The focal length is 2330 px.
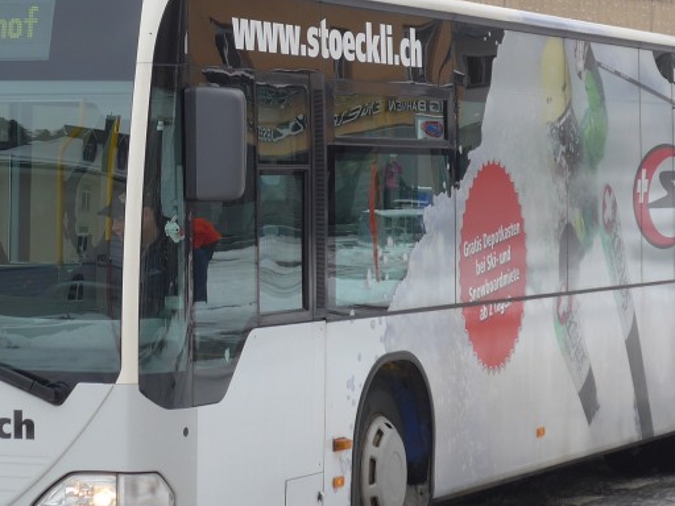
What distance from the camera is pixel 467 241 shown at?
40.0 feet

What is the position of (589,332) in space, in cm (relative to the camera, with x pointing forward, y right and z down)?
(1387, 149, 47)

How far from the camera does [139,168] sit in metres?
9.33

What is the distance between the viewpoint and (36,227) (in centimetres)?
932

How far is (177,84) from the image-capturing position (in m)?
9.53

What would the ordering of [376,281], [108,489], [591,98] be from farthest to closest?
[591,98], [376,281], [108,489]

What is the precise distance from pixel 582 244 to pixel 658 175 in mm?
1520

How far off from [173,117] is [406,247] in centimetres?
230

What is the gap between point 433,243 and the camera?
11768 mm

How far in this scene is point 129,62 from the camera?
9385 mm

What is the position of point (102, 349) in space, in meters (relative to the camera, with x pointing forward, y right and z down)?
(9.30, -0.94, 0.39)

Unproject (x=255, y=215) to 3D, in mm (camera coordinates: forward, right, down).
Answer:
(10076, -356, -162)

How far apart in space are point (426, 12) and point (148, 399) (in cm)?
328

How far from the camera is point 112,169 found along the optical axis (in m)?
9.33

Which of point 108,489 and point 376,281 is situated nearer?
point 108,489

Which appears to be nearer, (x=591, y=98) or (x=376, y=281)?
(x=376, y=281)

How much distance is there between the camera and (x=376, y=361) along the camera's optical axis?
11157 mm

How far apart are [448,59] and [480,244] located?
1.02 meters

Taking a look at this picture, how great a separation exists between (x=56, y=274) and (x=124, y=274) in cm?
29

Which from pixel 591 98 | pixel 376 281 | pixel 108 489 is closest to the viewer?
pixel 108 489

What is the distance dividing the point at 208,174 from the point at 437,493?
3158mm

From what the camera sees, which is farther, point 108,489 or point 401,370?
point 401,370

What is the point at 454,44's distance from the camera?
475 inches
